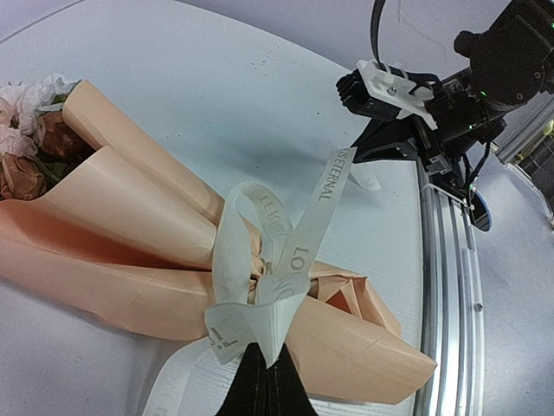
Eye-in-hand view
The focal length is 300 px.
Question: Tell me the distance between the camera and the bouquet at <130, 234>. In inches, please. Round it.
Answer: Around 5 in.

Question: How much distance separates the camera from the point at <367, 68> (inches)? Round it.
Answer: Around 8 in.

Question: How far is the bouquet at <130, 234> away from the point at <221, 165> (inches)? Round it.
Answer: Around 7 in.

Question: What margin of depth does the point at <230, 62> have over the point at <86, 126> (inches)? Round it.
Answer: Around 10 in.

